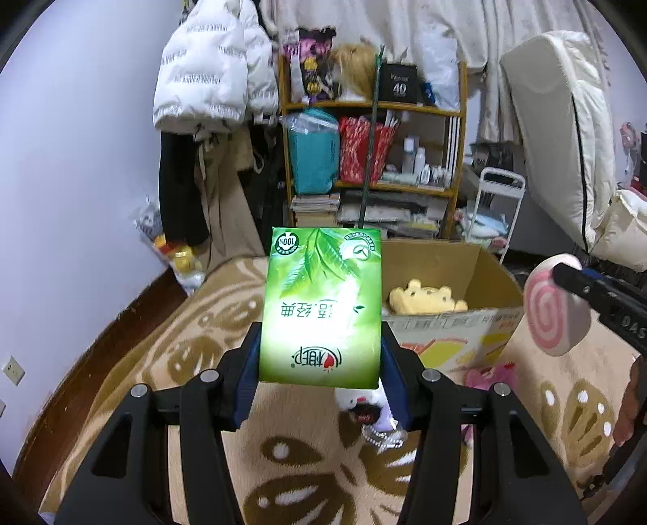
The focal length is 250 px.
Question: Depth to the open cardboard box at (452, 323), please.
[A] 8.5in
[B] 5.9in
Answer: A

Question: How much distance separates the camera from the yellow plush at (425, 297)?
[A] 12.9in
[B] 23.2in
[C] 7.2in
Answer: A

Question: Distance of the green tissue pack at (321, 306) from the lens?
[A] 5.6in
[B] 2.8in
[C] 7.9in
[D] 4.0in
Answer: D

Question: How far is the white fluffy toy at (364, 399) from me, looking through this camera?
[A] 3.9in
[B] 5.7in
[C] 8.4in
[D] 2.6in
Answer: C

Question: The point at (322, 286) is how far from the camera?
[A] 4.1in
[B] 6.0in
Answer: A

